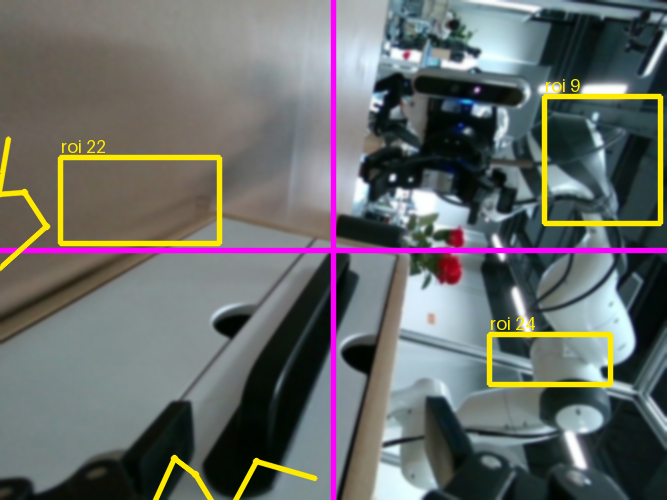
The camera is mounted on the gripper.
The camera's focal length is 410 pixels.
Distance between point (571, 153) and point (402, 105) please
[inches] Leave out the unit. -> 8.5
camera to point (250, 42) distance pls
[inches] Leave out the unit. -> 16.4
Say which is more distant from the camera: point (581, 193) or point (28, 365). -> point (581, 193)
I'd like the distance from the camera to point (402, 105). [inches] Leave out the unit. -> 19.2
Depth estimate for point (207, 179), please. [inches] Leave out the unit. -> 15.5
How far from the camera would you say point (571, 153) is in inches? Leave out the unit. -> 19.4
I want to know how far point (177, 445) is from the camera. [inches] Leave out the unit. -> 5.4
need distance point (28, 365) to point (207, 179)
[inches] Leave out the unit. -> 9.3
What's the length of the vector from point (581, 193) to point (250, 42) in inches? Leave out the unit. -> 17.3
